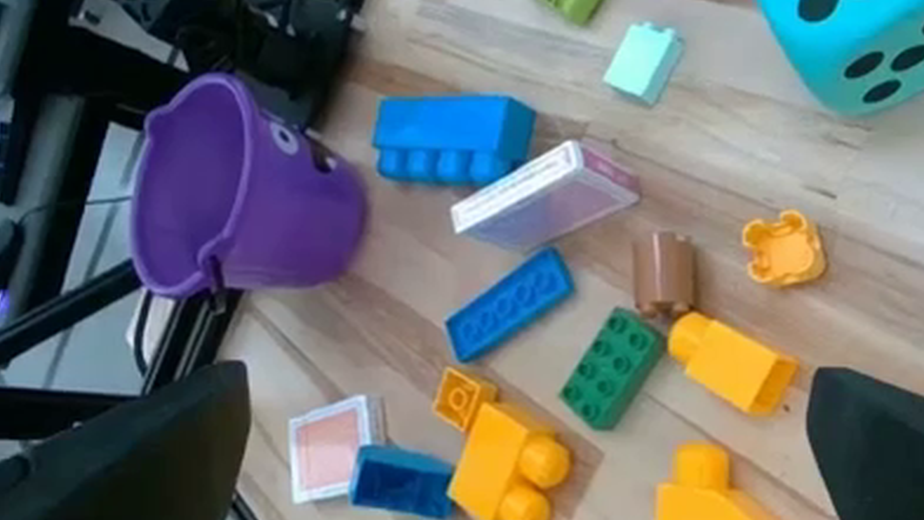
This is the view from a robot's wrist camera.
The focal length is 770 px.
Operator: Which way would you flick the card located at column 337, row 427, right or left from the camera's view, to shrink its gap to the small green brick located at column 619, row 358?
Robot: right
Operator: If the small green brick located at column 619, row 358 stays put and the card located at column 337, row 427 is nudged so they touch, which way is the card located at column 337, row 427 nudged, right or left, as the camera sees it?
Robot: right
